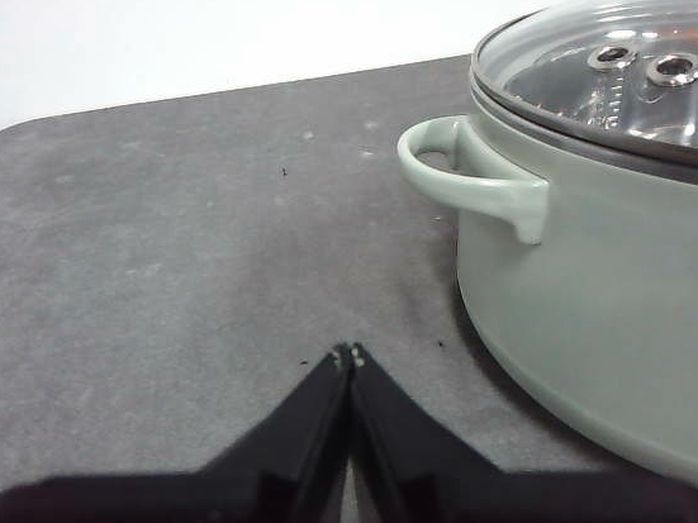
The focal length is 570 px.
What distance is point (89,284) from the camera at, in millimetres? 393 mm.
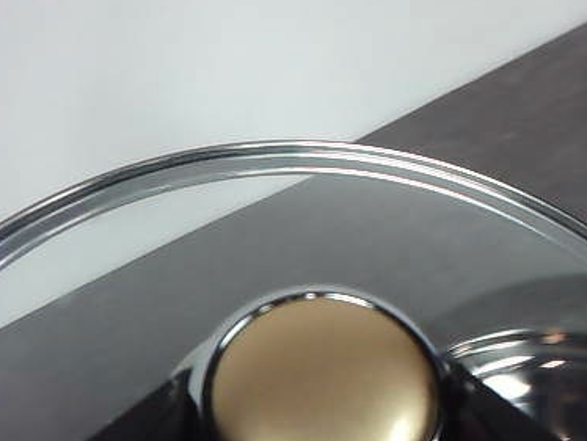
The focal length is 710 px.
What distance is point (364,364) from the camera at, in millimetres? 114 mm.
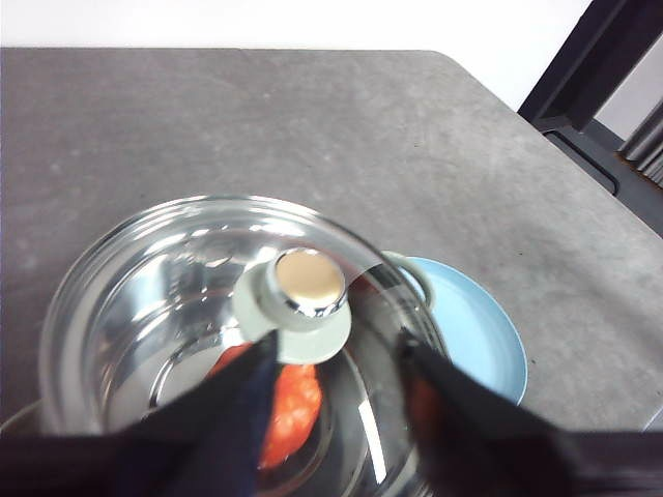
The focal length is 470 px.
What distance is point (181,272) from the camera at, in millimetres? 333 mm.
